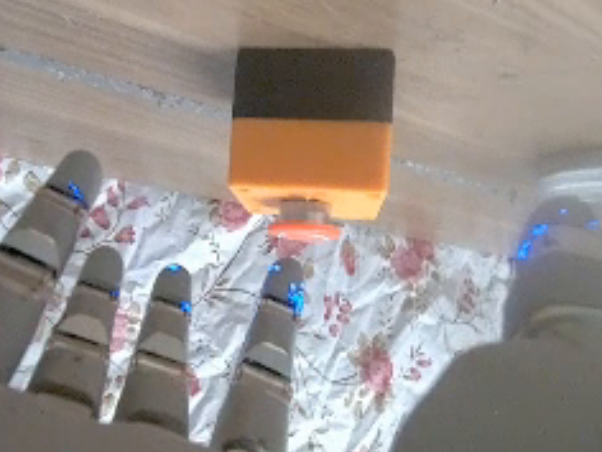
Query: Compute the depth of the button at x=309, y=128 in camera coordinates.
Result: about 27.5 cm
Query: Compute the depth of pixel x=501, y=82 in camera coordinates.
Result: about 31.0 cm
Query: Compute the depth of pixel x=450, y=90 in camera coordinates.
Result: about 32.2 cm
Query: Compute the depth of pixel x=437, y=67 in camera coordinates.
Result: about 29.8 cm
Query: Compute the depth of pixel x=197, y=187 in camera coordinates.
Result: about 59.6 cm
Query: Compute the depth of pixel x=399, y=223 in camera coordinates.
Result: about 72.6 cm
